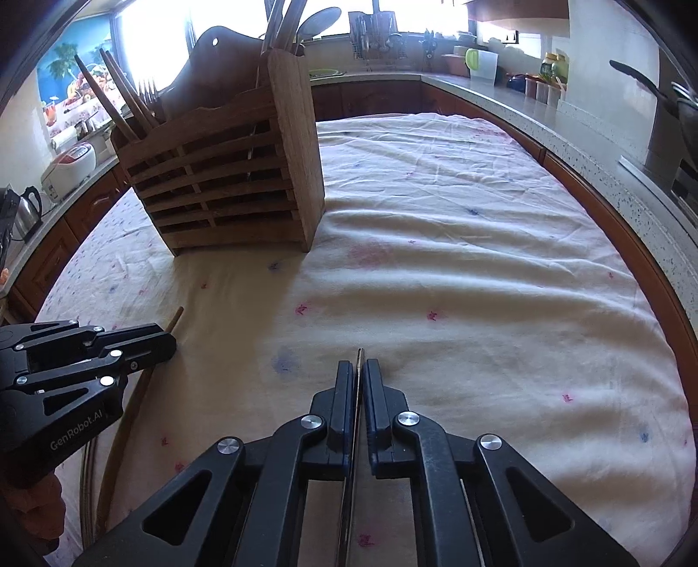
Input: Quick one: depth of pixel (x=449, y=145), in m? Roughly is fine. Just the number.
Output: 0.31
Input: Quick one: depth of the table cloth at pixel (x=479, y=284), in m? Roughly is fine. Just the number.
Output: 0.15
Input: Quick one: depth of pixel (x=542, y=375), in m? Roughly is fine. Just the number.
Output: 0.11
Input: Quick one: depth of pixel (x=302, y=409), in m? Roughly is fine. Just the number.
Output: 0.12
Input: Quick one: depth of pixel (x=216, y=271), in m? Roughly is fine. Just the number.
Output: 0.18
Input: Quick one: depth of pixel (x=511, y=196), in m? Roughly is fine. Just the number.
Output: 0.22
